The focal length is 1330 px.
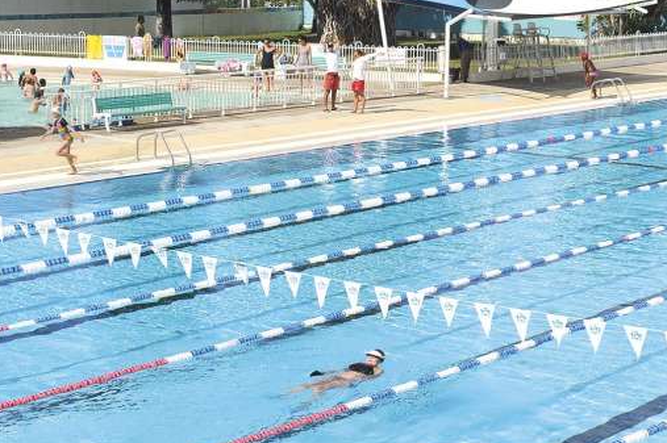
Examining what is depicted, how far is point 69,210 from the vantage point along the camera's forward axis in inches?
718

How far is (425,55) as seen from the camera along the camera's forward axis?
37624 millimetres

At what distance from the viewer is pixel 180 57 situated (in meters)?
39.6

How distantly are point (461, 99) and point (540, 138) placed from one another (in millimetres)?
5578

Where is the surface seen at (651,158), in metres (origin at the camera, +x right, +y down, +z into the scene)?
(5.78, -1.15, 24.17)

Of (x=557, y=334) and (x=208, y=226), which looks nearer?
(x=557, y=334)

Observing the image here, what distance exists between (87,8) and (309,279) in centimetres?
3946

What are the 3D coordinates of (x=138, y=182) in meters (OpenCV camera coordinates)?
(-3.00, -0.61, 20.51)

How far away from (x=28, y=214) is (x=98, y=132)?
24.1 feet

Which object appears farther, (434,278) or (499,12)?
(499,12)

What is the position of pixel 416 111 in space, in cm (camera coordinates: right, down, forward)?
(182, -243, 2924)

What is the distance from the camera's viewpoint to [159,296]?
1410 centimetres

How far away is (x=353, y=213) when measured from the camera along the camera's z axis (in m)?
18.8

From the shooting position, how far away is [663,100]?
3302 centimetres

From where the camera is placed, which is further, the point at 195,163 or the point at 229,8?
the point at 229,8

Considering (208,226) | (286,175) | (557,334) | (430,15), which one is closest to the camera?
(557,334)

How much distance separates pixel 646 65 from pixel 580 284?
2917 cm

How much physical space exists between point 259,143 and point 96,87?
4479 millimetres

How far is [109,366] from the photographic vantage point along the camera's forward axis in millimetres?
12125

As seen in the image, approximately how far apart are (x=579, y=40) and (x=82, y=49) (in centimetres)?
1683

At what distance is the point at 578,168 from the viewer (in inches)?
900

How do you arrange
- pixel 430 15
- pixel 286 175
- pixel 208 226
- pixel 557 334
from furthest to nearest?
pixel 430 15 → pixel 286 175 → pixel 208 226 → pixel 557 334

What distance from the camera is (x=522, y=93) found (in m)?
33.2
